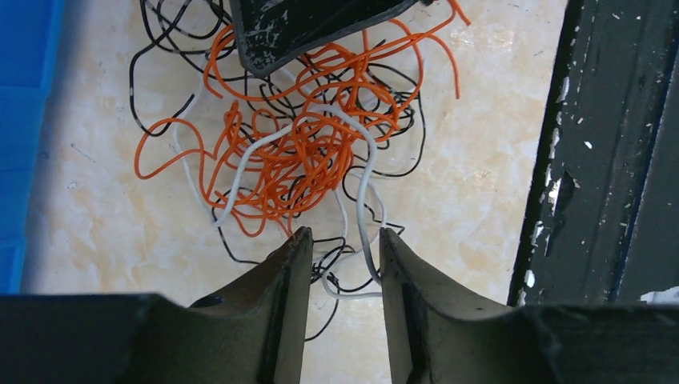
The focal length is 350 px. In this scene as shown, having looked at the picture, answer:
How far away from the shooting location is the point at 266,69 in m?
0.146

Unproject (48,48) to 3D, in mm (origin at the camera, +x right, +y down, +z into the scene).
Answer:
(-157, -76, 181)

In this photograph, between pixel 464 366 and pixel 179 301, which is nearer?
pixel 464 366

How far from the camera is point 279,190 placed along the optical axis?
0.210 m

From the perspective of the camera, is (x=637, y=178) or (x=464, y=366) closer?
(x=464, y=366)

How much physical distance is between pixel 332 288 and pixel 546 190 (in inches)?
6.09

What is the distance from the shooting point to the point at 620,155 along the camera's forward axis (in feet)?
0.724

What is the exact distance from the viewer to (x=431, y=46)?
0.693 feet

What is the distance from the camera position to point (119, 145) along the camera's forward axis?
21.3 centimetres

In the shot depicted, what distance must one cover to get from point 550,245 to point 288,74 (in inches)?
8.03

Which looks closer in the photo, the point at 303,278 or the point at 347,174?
the point at 303,278

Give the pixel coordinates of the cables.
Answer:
(300, 147)

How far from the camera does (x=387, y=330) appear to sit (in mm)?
102

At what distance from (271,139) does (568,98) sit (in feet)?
0.612

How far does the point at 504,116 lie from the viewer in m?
0.218

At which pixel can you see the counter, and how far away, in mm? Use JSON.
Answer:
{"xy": [473, 176], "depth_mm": 223}

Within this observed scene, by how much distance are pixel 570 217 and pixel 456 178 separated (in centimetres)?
8.2

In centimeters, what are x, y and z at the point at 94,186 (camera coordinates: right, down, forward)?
(-15.9, -0.3, 21.7)

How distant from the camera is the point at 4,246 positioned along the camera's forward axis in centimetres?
18.7
